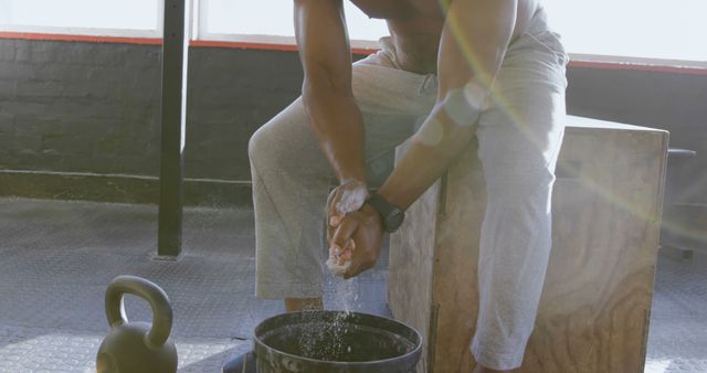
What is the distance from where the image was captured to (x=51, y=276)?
7.79 feet

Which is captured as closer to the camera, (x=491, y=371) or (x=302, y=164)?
(x=491, y=371)

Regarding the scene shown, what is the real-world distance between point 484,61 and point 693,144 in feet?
10.5

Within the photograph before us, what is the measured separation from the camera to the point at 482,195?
1441 millimetres

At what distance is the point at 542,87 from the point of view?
50.7 inches

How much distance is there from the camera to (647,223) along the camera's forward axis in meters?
1.48

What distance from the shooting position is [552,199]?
148cm

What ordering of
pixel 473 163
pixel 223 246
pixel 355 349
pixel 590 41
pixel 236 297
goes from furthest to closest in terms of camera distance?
pixel 590 41 → pixel 223 246 → pixel 236 297 → pixel 473 163 → pixel 355 349

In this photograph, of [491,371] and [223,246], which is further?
[223,246]

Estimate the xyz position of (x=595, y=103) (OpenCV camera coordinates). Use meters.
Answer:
(1.34, -0.46, 3.83)

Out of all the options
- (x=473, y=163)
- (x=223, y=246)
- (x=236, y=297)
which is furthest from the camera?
(x=223, y=246)

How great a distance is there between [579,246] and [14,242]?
2303mm

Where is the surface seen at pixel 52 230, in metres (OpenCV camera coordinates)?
(-1.35, 0.20, 3.10)

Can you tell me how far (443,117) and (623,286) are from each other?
638mm

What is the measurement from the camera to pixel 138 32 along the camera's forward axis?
3752 mm

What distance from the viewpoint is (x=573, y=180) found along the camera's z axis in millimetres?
1487

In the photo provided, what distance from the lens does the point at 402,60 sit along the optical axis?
5.35 feet

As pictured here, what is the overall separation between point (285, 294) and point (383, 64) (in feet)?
1.98

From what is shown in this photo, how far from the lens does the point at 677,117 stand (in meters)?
3.87

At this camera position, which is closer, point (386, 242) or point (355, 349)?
point (355, 349)

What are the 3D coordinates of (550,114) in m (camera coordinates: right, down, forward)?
(0.36, -0.13, 1.25)

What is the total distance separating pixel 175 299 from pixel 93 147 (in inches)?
77.3

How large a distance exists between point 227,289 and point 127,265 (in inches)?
19.0
